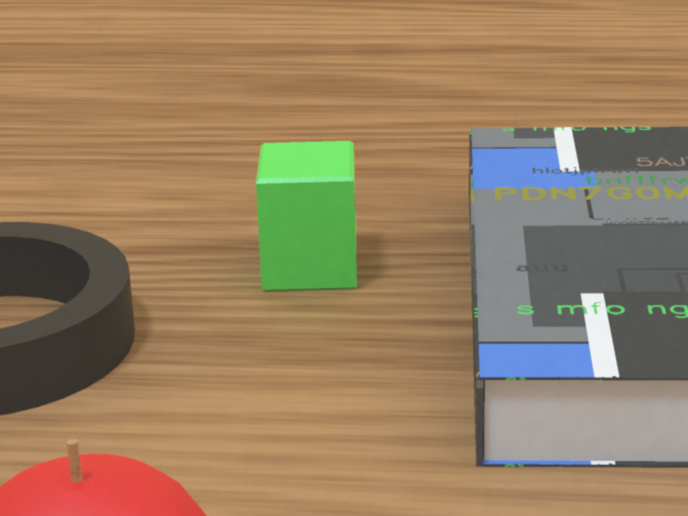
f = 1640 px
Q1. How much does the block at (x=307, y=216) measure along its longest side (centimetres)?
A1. 5.6 centimetres

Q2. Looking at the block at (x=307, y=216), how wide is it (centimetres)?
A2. 3.4 centimetres

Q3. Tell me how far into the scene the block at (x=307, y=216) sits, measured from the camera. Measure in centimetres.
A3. 58.3 centimetres

